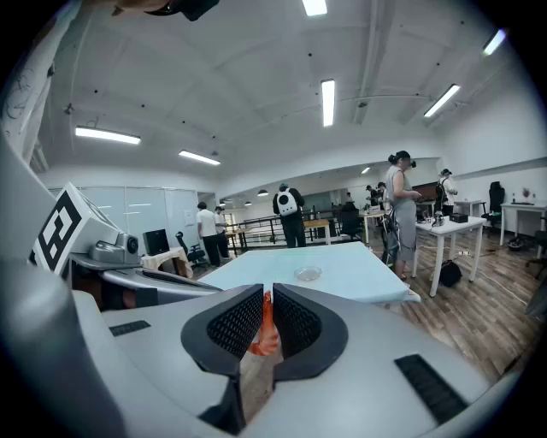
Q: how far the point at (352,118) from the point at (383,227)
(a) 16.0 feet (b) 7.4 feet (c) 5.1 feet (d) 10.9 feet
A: d
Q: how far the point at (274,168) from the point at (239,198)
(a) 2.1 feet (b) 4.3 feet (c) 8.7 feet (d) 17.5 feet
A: c
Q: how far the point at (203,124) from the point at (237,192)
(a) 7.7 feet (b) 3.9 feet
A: a
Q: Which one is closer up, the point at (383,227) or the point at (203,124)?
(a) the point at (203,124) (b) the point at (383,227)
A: b
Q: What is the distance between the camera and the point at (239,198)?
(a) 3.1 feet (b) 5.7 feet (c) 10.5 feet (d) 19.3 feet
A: d
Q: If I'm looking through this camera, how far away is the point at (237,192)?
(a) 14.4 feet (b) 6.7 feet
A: a
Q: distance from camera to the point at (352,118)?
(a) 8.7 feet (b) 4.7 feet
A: a
